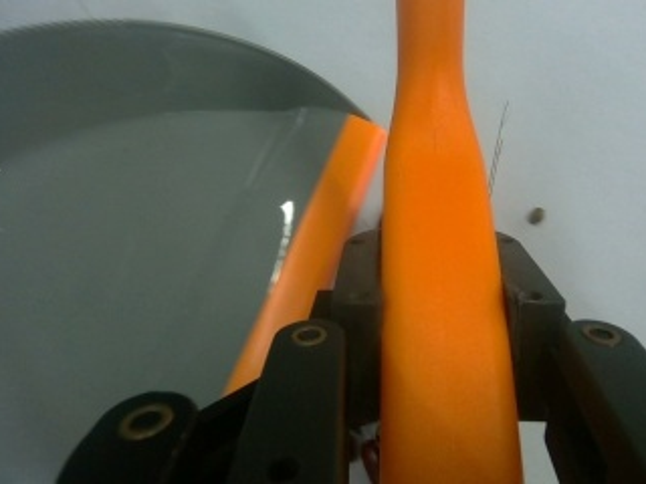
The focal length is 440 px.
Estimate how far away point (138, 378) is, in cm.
13.6
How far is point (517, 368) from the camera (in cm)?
7.8
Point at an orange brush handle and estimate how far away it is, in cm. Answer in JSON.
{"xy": [451, 442], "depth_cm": 6.8}
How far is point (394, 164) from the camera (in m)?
0.10
